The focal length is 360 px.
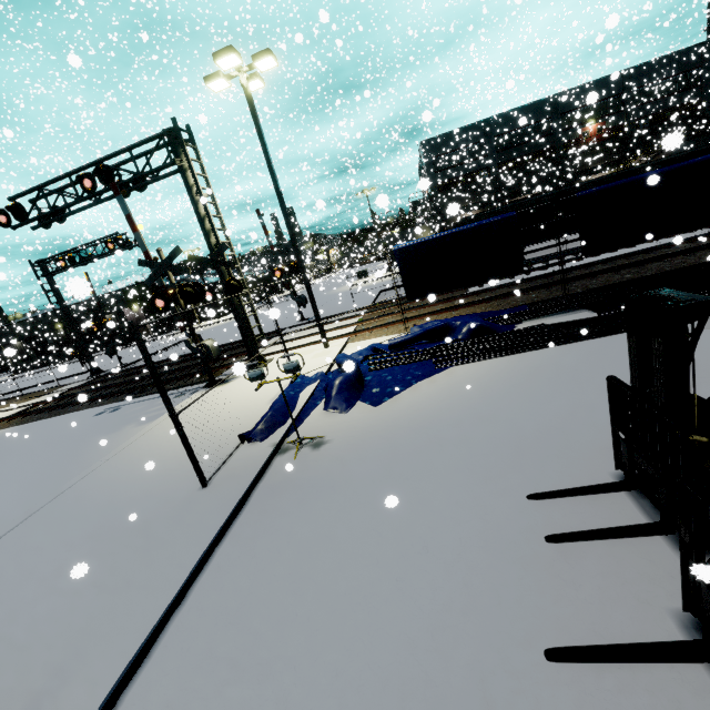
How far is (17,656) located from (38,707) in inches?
40.1

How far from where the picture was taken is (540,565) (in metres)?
3.39

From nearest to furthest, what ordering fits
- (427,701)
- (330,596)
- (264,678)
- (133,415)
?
1. (427,701)
2. (264,678)
3. (330,596)
4. (133,415)

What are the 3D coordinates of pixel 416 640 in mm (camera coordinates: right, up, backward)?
(531, -2463, -3061)

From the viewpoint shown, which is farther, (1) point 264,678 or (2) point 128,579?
(2) point 128,579

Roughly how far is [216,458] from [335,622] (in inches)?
185

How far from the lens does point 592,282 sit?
12.5 metres

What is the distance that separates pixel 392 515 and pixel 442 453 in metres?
1.43

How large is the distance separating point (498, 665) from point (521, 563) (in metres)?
0.98

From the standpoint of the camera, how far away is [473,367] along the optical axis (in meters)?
8.48

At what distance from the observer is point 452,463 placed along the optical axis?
525cm

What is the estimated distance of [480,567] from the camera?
3.54 metres

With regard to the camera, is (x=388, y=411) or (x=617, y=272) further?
(x=617, y=272)

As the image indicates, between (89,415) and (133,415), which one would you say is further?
(89,415)

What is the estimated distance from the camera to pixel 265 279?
5609 centimetres

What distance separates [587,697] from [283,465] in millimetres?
5063

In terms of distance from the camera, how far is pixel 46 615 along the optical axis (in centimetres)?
438

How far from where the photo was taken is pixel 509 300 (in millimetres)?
13273

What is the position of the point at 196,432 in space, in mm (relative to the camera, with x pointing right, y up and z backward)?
(-4053, -1977, -9102)

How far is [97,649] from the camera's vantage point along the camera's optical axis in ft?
12.1

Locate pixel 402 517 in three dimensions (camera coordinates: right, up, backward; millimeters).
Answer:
(595, -2049, -4477)

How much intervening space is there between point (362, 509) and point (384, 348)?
6997mm

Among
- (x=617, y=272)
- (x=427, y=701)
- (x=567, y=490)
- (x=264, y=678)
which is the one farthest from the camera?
(x=617, y=272)
